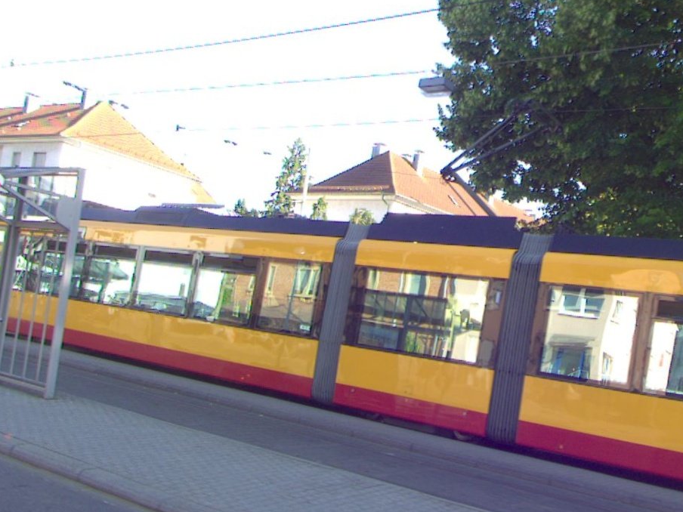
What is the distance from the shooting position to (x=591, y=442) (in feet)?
31.2

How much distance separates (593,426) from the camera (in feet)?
31.4

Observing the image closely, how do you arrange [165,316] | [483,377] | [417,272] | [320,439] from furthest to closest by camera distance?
[165,316] > [417,272] > [483,377] > [320,439]

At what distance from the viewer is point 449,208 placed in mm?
55515

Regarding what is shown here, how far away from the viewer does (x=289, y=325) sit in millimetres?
13446

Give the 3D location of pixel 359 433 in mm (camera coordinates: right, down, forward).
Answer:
(252, 2377, 10243)

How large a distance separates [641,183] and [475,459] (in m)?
8.13

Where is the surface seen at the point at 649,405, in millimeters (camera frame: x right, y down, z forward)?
(3996, 1850, 9142)

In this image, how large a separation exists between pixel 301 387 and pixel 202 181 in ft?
157

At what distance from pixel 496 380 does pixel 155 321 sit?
307 inches

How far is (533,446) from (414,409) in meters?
2.08

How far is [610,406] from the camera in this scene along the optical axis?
9.47m

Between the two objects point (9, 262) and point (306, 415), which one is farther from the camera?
point (306, 415)

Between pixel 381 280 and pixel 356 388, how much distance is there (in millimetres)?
3305

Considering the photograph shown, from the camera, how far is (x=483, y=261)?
11108 millimetres

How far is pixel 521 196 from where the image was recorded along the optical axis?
14.9 metres

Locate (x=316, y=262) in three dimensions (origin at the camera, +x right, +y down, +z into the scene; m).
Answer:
(-0.40, 0.12, 13.23)

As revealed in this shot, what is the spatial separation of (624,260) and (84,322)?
11982 millimetres

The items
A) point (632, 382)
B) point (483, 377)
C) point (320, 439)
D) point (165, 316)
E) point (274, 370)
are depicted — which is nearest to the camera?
point (632, 382)

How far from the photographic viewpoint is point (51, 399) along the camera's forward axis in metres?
9.42

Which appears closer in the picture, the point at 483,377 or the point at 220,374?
the point at 483,377

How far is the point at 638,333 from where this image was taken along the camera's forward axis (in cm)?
933

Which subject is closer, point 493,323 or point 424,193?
point 493,323
